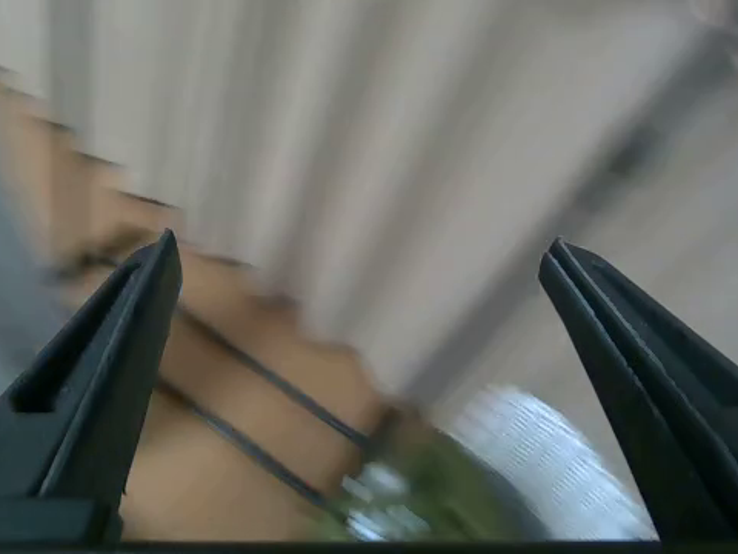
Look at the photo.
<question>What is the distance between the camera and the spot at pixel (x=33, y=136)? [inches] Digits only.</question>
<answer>46.6</answer>
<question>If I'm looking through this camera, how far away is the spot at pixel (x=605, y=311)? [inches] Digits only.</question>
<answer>6.4</answer>
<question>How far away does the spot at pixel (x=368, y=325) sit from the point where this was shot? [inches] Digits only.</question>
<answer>44.5</answer>
